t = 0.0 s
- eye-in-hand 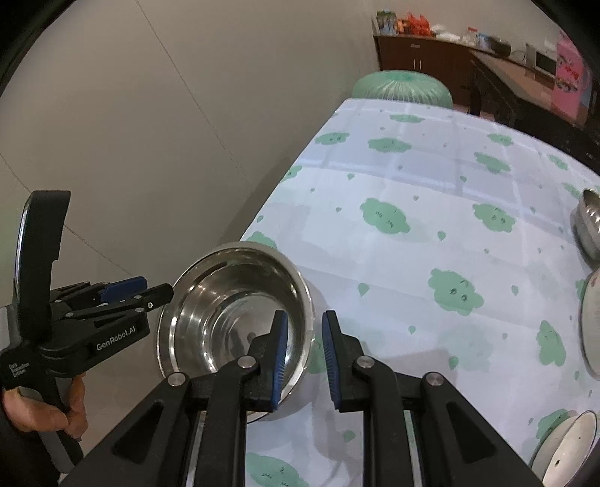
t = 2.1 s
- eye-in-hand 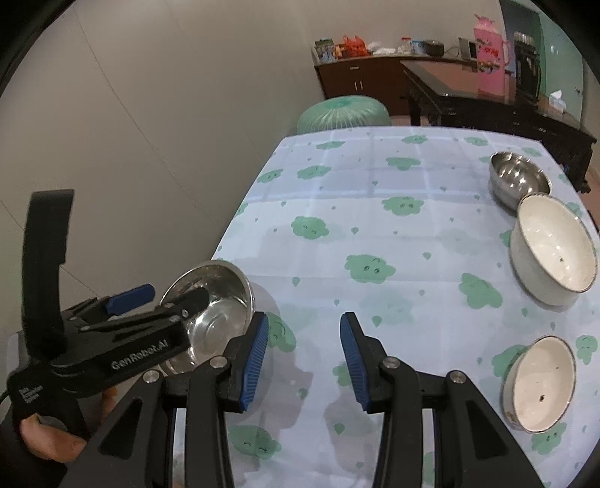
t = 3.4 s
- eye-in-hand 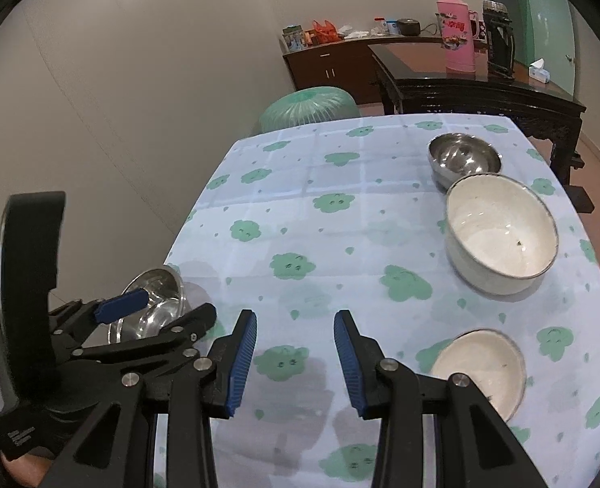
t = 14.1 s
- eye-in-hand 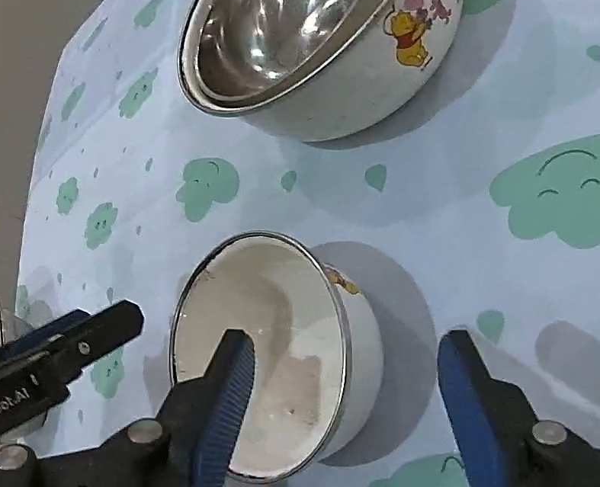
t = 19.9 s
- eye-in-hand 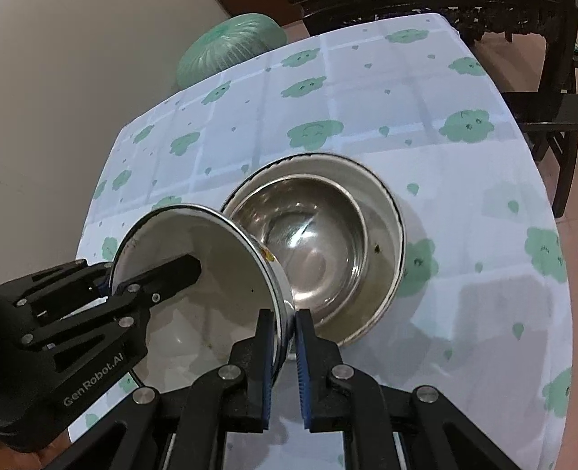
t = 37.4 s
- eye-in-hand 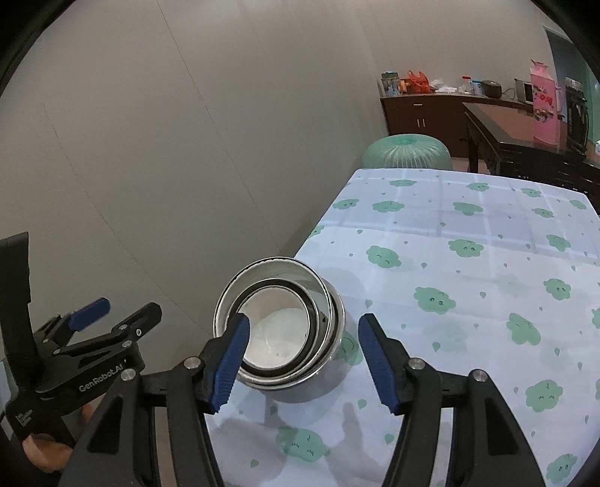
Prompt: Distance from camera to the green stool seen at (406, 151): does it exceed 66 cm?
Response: yes

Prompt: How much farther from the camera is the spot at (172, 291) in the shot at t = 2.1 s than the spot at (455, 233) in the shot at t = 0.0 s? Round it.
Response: 8 cm

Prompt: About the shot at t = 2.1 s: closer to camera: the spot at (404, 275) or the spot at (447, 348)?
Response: the spot at (447, 348)

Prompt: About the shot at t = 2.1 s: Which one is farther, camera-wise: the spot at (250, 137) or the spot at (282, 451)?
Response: the spot at (250, 137)

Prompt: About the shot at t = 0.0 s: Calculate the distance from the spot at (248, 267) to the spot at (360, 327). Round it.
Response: ~13 cm

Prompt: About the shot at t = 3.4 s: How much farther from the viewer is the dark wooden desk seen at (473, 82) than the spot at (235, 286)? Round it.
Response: ~20 cm

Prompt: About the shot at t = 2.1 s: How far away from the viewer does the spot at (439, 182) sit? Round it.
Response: ~34 cm

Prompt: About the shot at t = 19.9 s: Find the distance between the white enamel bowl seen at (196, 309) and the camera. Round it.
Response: ~16 cm

